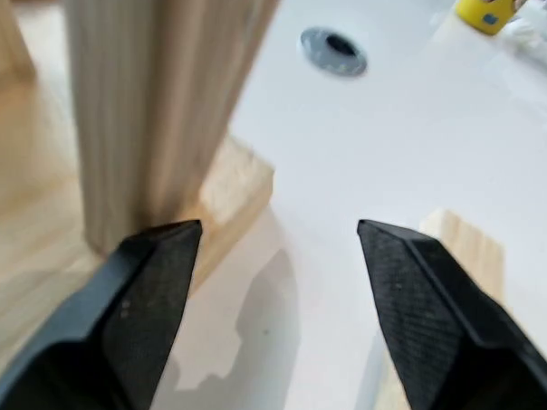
[request] Is the spot at pixel (5, 291) farther from the camera than the spot at pixel (340, 361), or is it the other way around?
A: the spot at pixel (340, 361) B: the spot at pixel (5, 291)
[reply] A: the spot at pixel (340, 361)
[request] Please determine whether the spot at pixel (416, 265) is closer to the camera than the spot at pixel (85, 233).
A: No B: Yes
[reply] B: Yes
[request] please estimate depth for the spot at pixel (233, 396)
A: 14.6 cm B: 9.4 cm
[reply] B: 9.4 cm
[request] How far from the spot at pixel (416, 265) is the spot at pixel (85, 233)?
A: 48.6 cm B: 22.8 cm C: 103.9 cm D: 10.7 cm
[reply] D: 10.7 cm
[request] Less than 14 cm from the camera: is that where the spot at pixel (139, 224) is?
A: No B: Yes
[reply] B: Yes
[request] Find the distance between the spot at pixel (313, 372) and the camera.
A: 19.0 cm B: 3.0 cm C: 5.6 cm D: 10.3 cm
[reply] D: 10.3 cm
